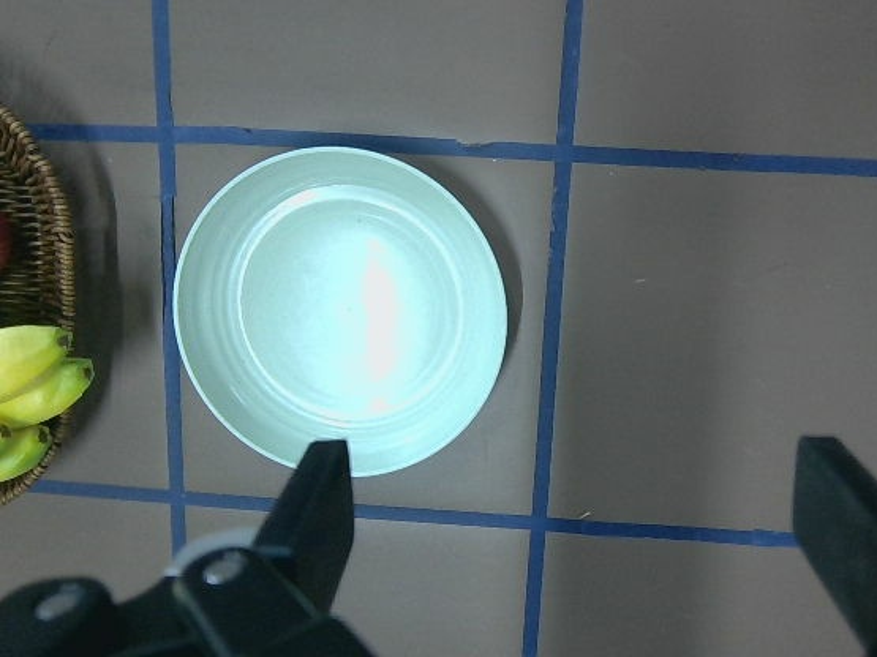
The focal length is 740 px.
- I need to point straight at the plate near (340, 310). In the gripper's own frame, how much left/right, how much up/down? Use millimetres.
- 126 mm left and 42 mm down
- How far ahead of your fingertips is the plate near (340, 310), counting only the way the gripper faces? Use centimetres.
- 28.4 cm
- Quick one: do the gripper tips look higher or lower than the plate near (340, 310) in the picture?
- lower
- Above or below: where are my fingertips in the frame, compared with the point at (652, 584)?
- above
